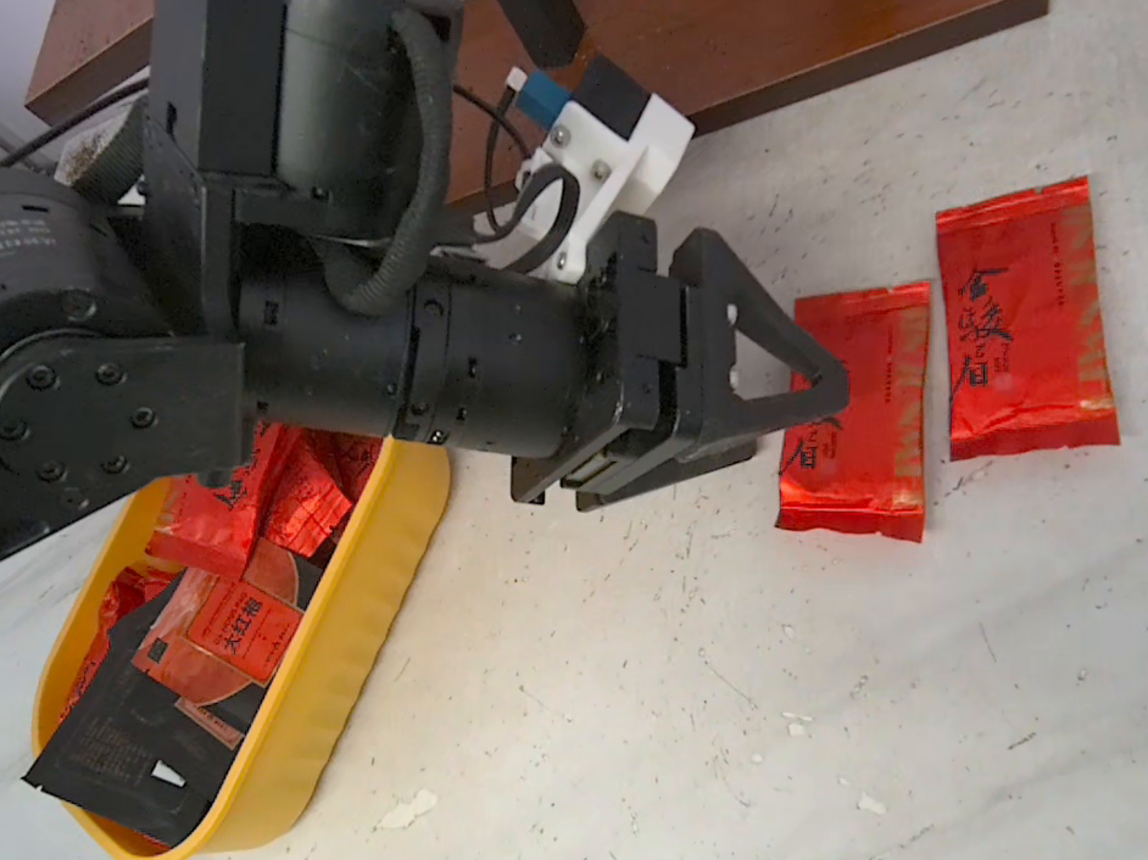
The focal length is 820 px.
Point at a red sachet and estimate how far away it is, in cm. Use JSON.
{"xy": [1032, 398], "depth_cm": 30.1}
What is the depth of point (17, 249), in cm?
18.7
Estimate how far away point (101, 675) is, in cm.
40.4
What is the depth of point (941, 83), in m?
0.370
